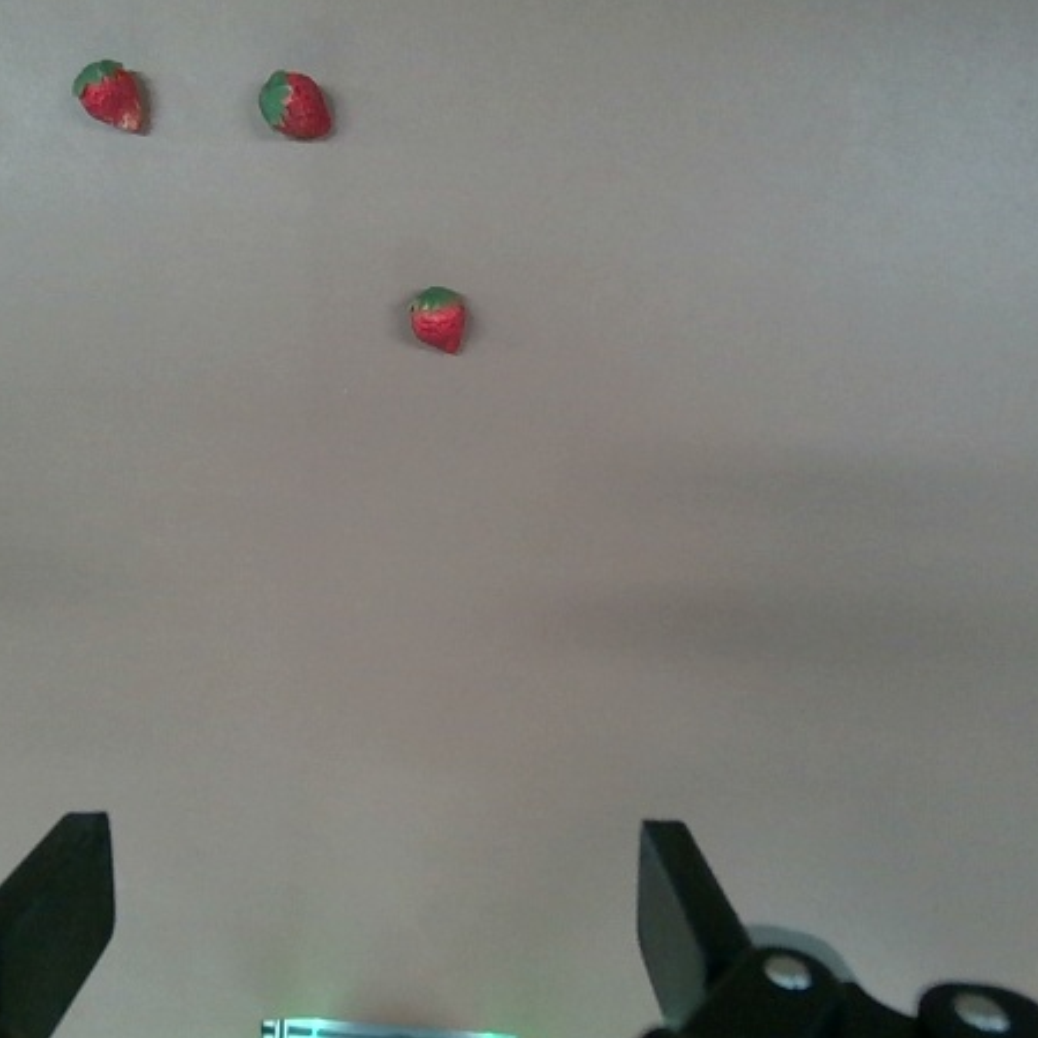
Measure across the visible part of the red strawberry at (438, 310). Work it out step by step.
True size ≈ 3.4 cm
Endpoints: (438, 287), (438, 347)
Size in pixels = 347 - 287 = 60 px
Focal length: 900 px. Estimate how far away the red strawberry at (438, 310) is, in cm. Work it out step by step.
Depth = focal length × true size / size in pixels = 900 × 3.4 / 60 = 51.0 cm
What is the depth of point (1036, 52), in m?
0.478
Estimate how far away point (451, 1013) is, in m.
0.682
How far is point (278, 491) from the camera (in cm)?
56.1
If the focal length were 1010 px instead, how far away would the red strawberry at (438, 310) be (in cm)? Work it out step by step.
Depth = focal length × true size / size in pixels = 1010 × 3.4 / 60 = 57.2 cm
